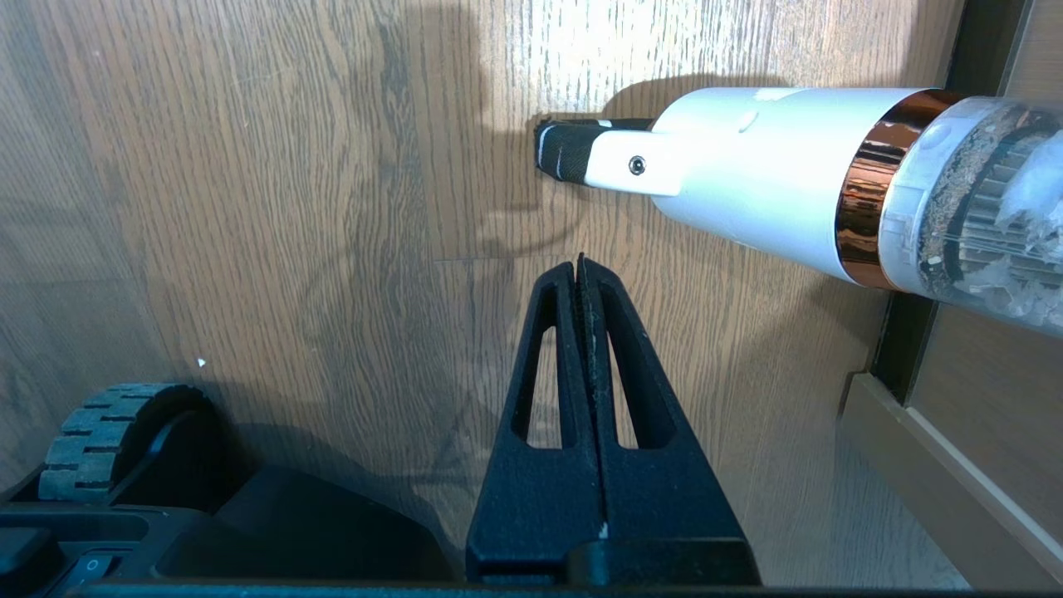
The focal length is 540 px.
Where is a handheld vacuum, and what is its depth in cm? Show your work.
Location: (747, 175)
Edges: (792, 261), (837, 88)
Apparent size = √((837 - 792)² + (261 - 88)²) = 179 px
Real size ≈ 7.0 cm
Depth = focal length · real size / apparent size = 540 · 7.0 / 179 = 21.1 cm
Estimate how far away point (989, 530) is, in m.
0.327
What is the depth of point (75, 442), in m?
0.379
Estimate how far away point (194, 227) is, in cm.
42.2
